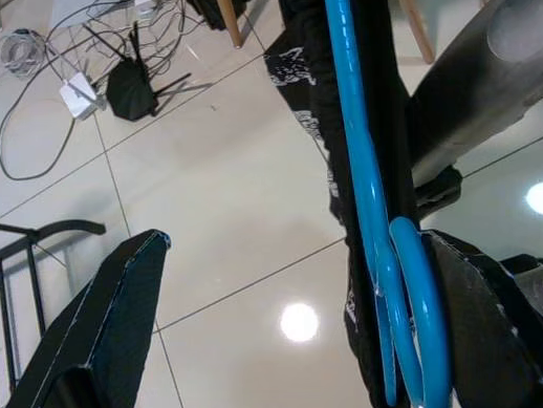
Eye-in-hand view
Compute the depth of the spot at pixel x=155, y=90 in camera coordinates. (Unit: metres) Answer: 1.217 m
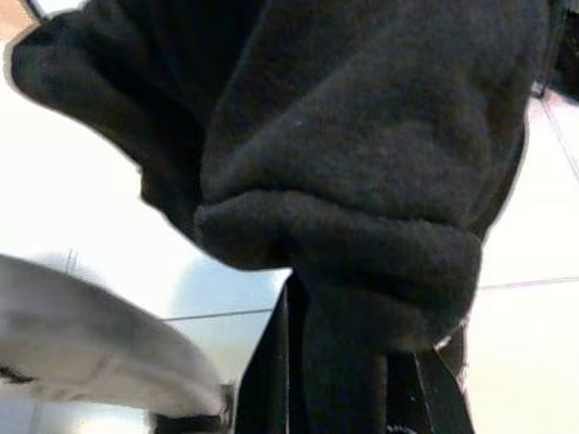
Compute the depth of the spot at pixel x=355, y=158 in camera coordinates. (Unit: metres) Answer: 0.064 m
